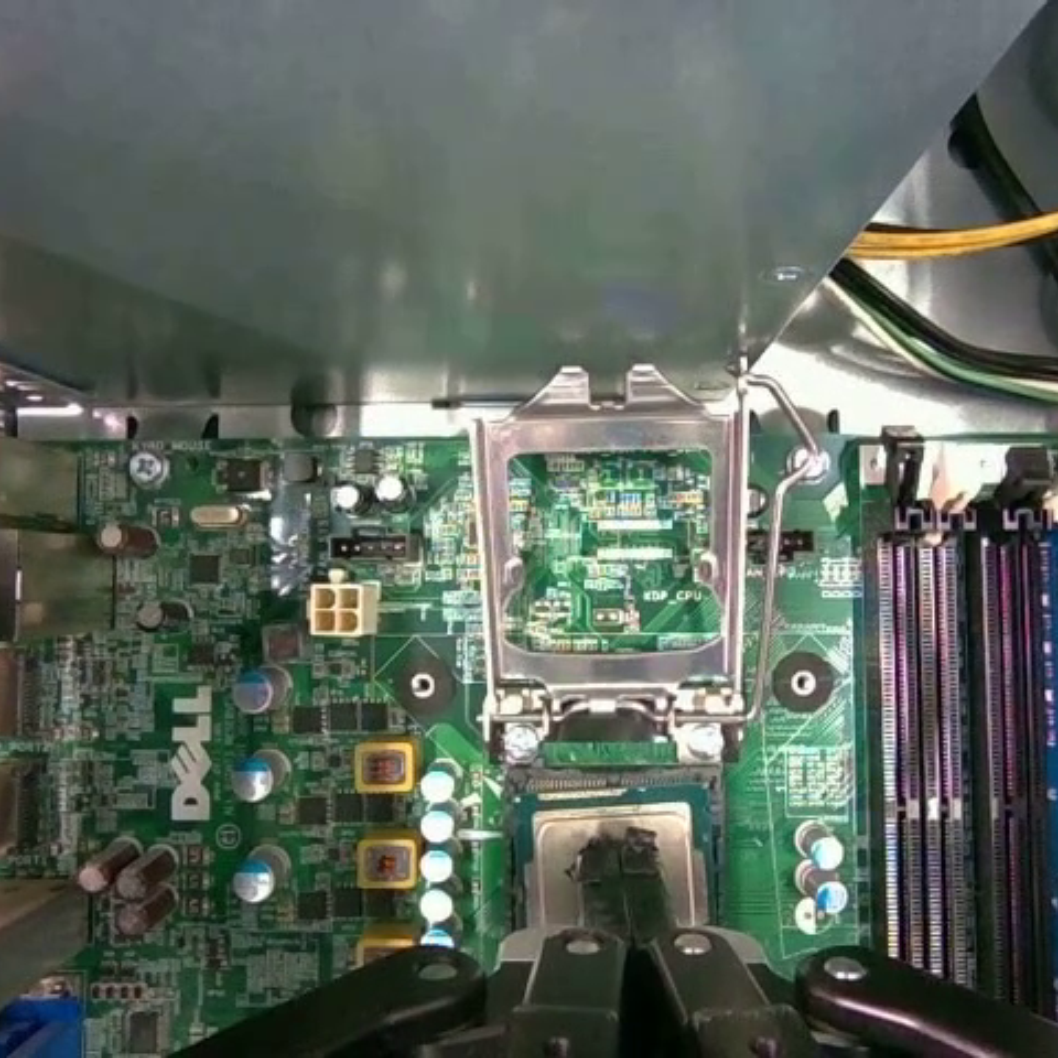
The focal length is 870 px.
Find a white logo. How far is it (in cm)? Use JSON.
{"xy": [190, 761], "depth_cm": 17.3}
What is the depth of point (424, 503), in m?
0.176
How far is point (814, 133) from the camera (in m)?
0.075
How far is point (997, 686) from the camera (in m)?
0.167
